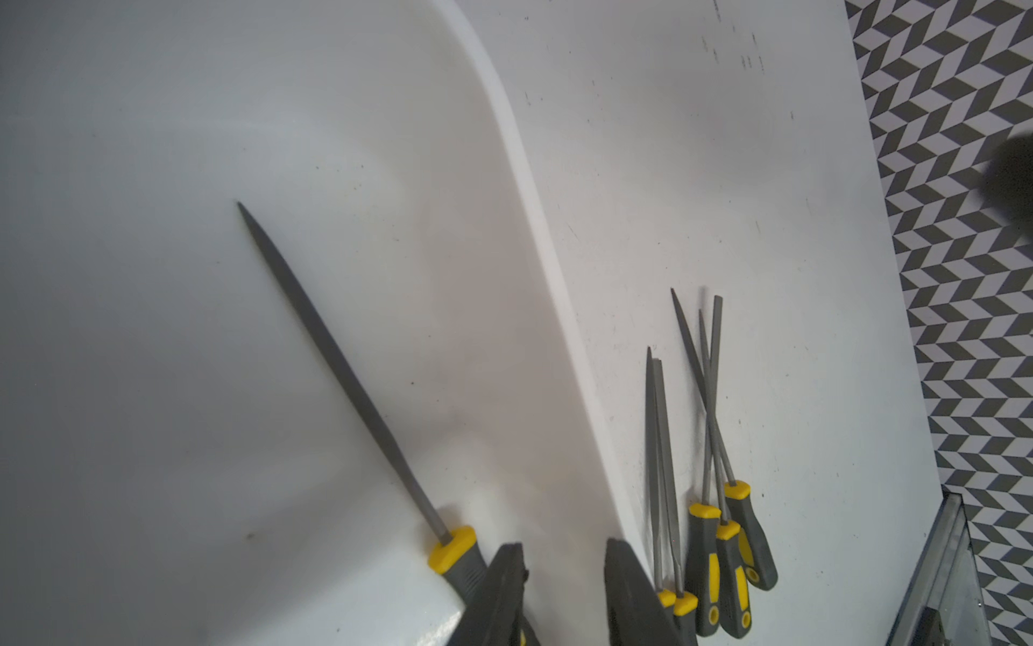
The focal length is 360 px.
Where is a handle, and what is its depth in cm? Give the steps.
Location: (762, 575)
Endpoints: (734, 485), (766, 590)
Apparent span = sqrt((766 - 734)^2 + (590 - 485)^2) = 110 px
True span: about 6.4 cm
Distance from the camera = focal length * true span / apparent span = 360 * 6.4 / 110 = 20.9 cm
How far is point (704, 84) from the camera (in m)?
0.276
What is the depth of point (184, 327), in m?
0.103
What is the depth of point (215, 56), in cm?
10.8
